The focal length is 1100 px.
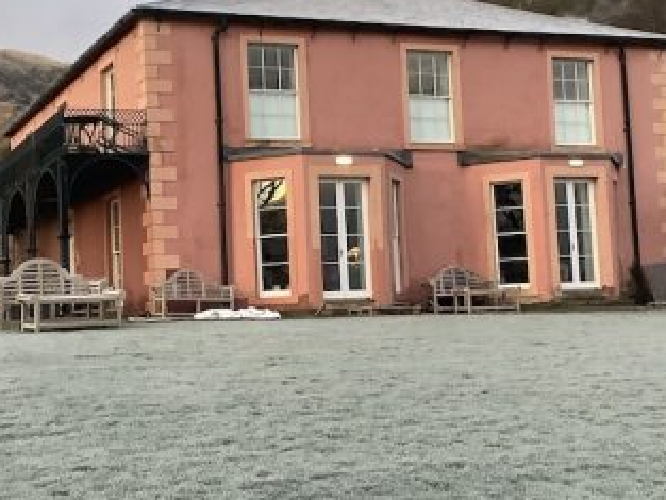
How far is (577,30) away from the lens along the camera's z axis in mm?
21919

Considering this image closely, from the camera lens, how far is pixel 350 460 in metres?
5.68

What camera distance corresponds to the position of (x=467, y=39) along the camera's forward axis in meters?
20.9

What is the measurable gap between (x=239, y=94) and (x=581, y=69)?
24.3ft

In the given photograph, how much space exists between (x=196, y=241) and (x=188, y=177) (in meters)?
1.09

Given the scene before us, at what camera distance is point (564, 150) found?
21658 mm

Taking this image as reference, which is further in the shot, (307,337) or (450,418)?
(307,337)

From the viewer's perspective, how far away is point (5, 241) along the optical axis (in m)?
21.0

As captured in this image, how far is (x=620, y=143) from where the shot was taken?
22135 millimetres

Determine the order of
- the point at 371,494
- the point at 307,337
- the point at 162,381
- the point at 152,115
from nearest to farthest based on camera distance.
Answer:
the point at 371,494, the point at 162,381, the point at 307,337, the point at 152,115

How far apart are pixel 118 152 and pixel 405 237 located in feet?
17.7

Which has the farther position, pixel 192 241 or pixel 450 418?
pixel 192 241

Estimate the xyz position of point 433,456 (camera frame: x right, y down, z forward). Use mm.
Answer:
(523, 1085, 5840)

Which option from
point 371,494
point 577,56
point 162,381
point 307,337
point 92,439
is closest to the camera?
point 371,494

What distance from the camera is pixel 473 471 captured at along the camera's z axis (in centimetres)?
558

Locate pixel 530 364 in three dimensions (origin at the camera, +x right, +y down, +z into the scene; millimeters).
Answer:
(1693, 983, 9542)

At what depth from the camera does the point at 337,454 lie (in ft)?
19.1

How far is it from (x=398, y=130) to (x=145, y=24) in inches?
199

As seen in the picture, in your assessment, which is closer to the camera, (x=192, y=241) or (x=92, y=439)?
(x=92, y=439)

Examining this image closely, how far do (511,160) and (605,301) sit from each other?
309 cm

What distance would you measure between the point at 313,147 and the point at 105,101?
15.1ft

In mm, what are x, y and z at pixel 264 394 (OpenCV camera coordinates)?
(-473, 998, 7595)

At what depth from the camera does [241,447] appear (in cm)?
590
